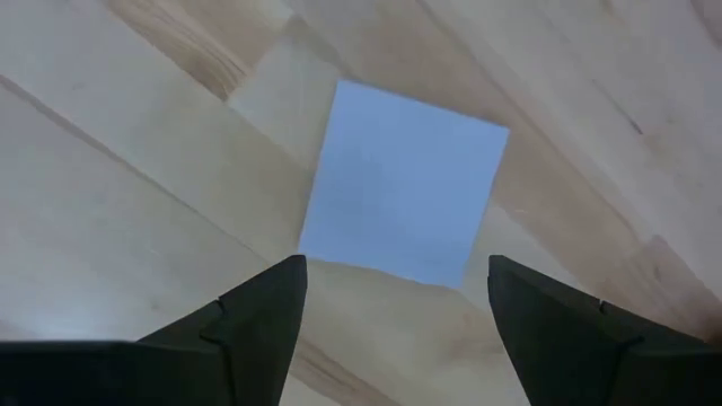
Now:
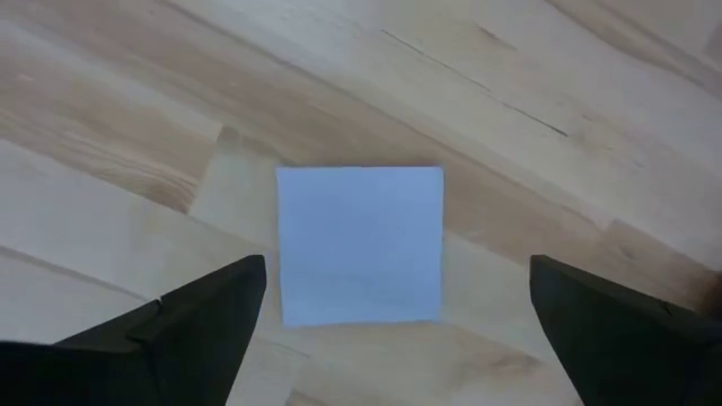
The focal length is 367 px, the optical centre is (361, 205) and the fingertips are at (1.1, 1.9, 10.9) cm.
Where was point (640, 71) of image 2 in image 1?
out of view
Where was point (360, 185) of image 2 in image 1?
[420, 124]
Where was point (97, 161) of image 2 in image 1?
[137, 9]
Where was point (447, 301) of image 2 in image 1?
[468, 273]
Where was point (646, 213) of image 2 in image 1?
[688, 236]
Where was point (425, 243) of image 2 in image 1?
[467, 205]
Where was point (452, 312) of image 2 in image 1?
[468, 286]
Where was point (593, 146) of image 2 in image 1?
[662, 150]
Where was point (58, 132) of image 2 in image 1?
out of view
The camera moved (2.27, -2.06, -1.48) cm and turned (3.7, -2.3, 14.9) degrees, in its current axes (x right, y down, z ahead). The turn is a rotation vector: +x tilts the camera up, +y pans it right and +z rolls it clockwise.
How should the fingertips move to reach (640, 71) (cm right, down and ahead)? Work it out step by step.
Match in image 1: out of view, so can't triangulate
Estimated depth ≈ 17.5 cm
Right of the camera ≈ 13.5 cm
Down from the camera ≈ -6.5 cm
Offset = (right, down, depth) - fingertips = (13.5, -6.5, 17.5) - (1.1, 1.9, 10.9) = (12.4, -8.4, 6.6) cm
If I closed now, would that point be between the fingertips? no
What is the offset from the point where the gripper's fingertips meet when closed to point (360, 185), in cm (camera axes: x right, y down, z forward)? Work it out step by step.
Match in image 1: (420, 124)
Lens distortion: small
Corrected for the turn = (420, 124) rotated by (-3.7, 2.3, -14.9) degrees = (414, 134)
Disparity in x = 414 - 360 = 54 px
Pixels from centre = 414 - 361 = 53 px
Depth = (focal length · move right - pixels from centre · move ahead) / disparity = (367 · 2.27 - 53 · (-1.48)) / 54 = (833.09 - (-78.44)) / 54 = 911.53 / 54 = 16.9 cm
Right of the camera = (x - centre x) · depth / focal length = (360 - 361) · 16.9 / 367 = 0.0 cm
Down from the camera = (y - centre y) · depth / focal length = (185 - 205) · 16.9 / 367 = -0.9 cm
Offset = (right, down, depth) - fingertips = (0.0, -0.9, 16.9) - (1.1, 1.9, 10.9) = (-1.1, -2.8, 6.0) cm
If I closed now, would that point be between the fingertips? no
